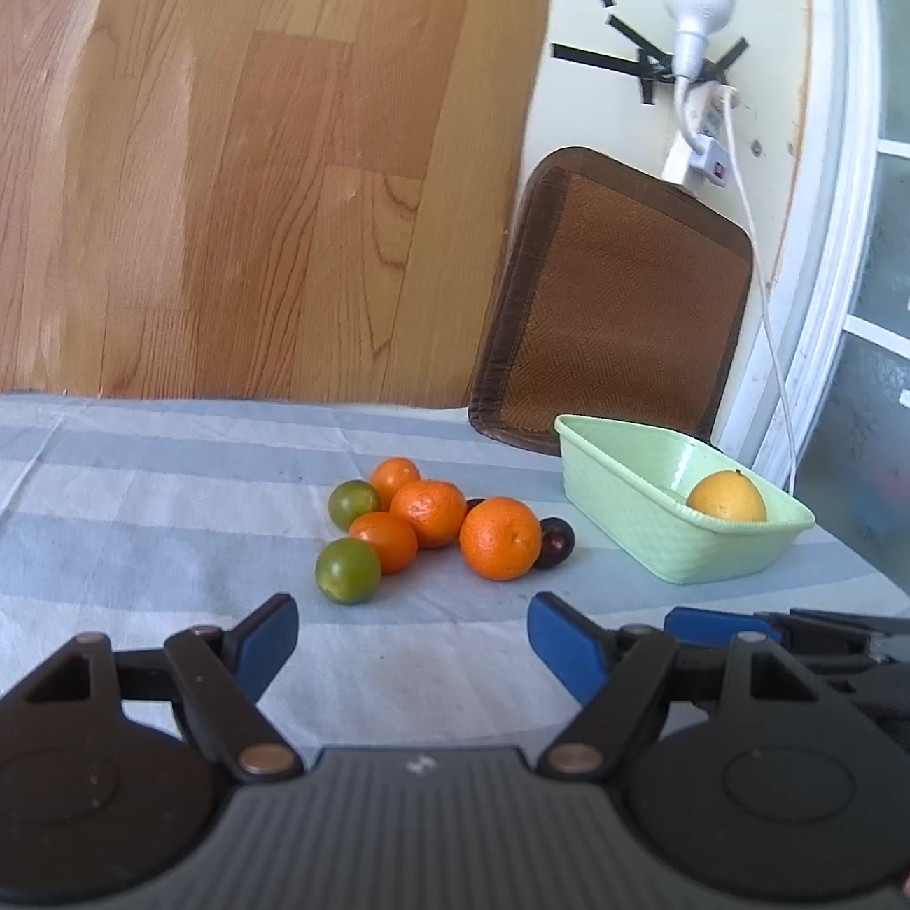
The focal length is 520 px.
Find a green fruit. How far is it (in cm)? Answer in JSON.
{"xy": [346, 570], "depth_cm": 20.9}
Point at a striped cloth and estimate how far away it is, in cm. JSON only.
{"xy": [8, 526], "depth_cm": 19.9}
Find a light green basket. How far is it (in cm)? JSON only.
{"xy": [631, 478], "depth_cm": 28.9}
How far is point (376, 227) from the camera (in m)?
0.42
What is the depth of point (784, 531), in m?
0.28
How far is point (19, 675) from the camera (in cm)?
13.3
